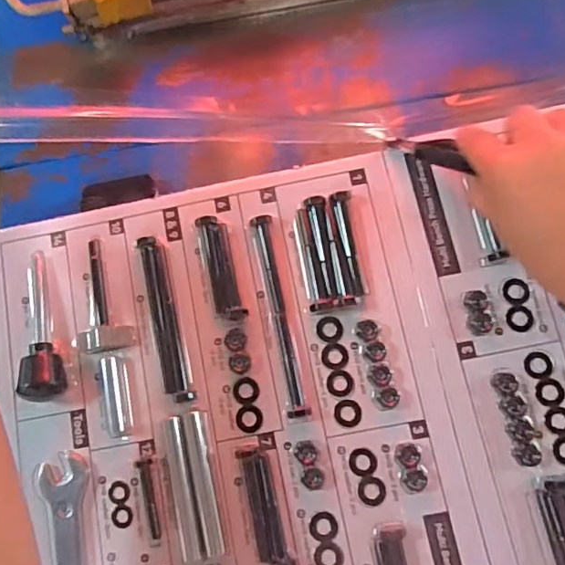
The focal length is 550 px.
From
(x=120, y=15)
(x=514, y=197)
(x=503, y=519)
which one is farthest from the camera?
(x=120, y=15)

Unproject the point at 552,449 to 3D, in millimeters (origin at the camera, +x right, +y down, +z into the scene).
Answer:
(189, 118, 410)

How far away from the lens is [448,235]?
0.44 meters

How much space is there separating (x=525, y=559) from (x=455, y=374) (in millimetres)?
130

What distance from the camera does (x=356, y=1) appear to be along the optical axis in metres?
0.52

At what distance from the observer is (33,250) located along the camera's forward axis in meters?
0.44

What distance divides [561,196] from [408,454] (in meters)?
0.20

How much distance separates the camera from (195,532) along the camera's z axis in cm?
39.2

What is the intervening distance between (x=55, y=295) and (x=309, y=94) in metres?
0.28

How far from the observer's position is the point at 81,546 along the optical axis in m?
0.40

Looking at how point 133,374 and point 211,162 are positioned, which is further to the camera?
point 211,162

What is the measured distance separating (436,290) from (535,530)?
0.18 metres

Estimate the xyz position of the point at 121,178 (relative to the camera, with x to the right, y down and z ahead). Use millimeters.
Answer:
(-144, -93, 478)

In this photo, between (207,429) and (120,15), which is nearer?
(207,429)

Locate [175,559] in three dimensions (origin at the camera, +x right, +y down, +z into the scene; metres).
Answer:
(-0.077, 0.199, 0.395)

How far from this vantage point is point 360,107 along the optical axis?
0.49 metres

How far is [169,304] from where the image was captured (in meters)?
0.43

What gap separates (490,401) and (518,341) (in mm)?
49

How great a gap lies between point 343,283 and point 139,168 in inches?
8.27

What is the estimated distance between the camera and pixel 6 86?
0.50 metres

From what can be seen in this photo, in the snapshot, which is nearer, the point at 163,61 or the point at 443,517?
the point at 443,517

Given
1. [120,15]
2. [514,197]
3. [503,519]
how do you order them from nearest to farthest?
1. [514,197]
2. [503,519]
3. [120,15]

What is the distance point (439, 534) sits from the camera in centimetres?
40.2
